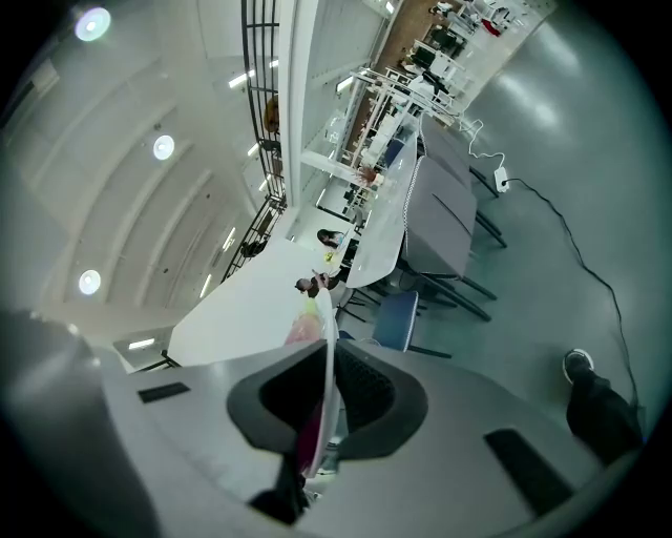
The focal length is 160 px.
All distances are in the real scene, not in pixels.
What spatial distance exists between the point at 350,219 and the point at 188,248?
7298 mm

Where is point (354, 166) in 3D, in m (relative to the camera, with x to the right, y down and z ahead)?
(0.472, -2.343, 3.365)

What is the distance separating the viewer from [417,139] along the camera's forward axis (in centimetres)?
87.5

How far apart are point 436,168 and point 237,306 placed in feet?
13.317

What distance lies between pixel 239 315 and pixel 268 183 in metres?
4.489

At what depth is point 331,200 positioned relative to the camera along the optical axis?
7269 millimetres

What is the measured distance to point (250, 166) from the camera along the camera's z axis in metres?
6.123

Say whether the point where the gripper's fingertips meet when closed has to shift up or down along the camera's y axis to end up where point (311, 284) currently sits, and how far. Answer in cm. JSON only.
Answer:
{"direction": "down", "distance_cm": 25.4}

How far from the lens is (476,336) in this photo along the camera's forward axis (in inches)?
28.54

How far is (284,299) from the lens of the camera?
3.520 m

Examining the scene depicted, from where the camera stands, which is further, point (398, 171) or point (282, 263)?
point (282, 263)

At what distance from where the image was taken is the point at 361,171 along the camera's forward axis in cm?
131.2

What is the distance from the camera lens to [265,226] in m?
5.471

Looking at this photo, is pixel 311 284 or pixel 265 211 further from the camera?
pixel 265 211

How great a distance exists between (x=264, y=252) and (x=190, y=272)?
5090 mm

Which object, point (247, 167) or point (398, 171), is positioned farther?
point (247, 167)

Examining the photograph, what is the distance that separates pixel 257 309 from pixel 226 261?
209.37 inches

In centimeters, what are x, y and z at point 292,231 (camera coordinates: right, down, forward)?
(-172.8, -142.8, 636.4)

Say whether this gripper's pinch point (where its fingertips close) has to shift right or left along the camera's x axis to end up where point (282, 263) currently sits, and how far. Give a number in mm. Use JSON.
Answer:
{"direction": "left", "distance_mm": 1215}

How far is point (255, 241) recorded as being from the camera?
16.999 feet

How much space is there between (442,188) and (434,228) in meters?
0.159

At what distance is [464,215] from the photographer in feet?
1.543

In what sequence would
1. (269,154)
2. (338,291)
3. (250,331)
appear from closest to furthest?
1. (338,291)
2. (250,331)
3. (269,154)

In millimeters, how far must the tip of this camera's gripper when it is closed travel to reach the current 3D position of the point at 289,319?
3682

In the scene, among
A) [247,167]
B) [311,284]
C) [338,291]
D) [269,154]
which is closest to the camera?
[338,291]

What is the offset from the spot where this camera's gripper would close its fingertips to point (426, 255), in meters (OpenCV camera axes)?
(0.313, -0.087, 0.375)

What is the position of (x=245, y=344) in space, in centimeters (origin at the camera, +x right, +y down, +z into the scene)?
(-203.2, 177.8, 314.1)
